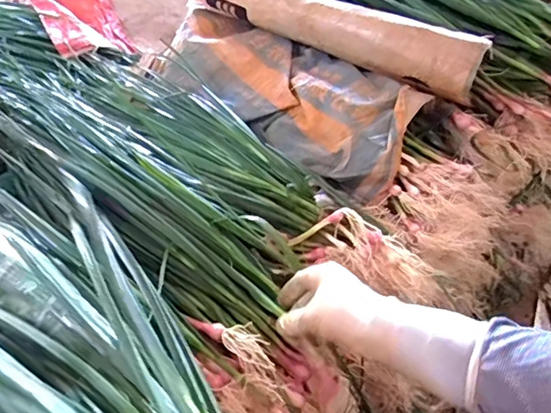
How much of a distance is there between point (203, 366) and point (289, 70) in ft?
1.272

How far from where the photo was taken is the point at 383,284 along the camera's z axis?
541mm

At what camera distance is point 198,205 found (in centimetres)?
54.6

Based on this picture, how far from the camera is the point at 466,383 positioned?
380 millimetres

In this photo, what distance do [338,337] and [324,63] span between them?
1.323 feet

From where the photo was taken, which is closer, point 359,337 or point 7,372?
point 7,372

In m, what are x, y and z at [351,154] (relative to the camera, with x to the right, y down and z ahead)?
(0.092, -0.063, 0.594)

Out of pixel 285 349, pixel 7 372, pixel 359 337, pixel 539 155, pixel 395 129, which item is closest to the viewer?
pixel 7 372

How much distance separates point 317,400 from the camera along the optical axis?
1.683 ft

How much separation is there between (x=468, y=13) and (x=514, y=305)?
1.995ft

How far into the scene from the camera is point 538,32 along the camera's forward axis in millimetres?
634

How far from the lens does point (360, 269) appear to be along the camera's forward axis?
1.802ft

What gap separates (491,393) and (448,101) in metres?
0.402

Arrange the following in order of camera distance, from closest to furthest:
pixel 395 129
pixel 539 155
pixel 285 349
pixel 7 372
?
pixel 7 372 < pixel 285 349 < pixel 395 129 < pixel 539 155

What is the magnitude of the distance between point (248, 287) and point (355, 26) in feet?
1.216

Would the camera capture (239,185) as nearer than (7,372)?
No

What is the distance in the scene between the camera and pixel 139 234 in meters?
0.553

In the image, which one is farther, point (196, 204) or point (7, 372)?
point (196, 204)

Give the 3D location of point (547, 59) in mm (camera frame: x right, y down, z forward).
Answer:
(357, -193, 625)

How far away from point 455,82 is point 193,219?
34.9 centimetres

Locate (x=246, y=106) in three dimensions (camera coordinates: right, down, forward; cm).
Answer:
(-3.6, -13.5, 67.9)

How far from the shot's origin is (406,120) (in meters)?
0.595

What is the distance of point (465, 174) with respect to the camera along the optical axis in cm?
60.2
